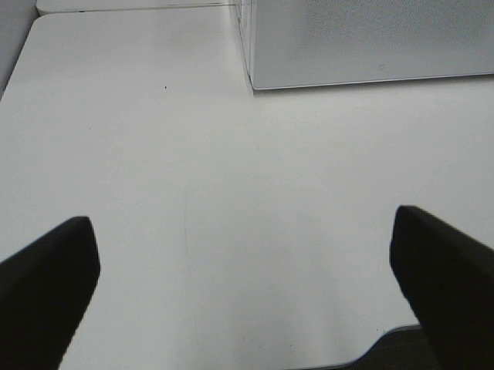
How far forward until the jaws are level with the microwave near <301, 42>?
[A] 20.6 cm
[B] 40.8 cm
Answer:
B
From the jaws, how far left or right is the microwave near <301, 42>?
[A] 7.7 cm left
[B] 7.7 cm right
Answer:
B
